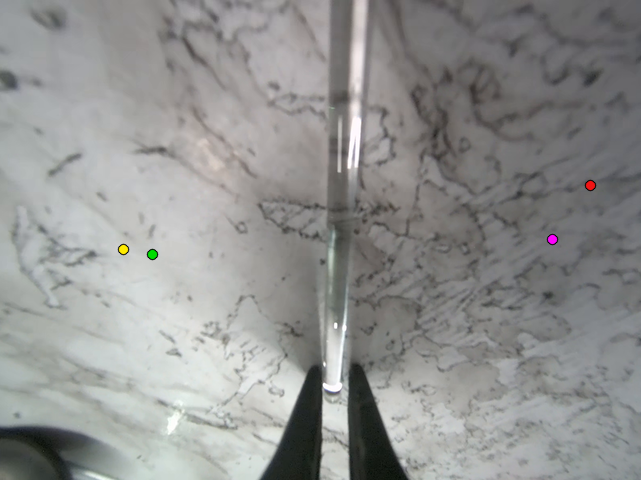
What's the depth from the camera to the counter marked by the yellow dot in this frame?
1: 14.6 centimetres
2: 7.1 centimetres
2
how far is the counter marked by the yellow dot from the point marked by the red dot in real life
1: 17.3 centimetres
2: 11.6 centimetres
2
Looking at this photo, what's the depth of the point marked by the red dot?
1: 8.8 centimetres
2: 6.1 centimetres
2
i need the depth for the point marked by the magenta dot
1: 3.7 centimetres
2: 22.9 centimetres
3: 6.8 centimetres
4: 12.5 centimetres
3
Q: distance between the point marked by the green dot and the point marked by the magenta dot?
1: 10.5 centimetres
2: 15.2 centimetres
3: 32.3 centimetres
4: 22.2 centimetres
1
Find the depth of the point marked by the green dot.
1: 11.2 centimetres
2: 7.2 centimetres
2
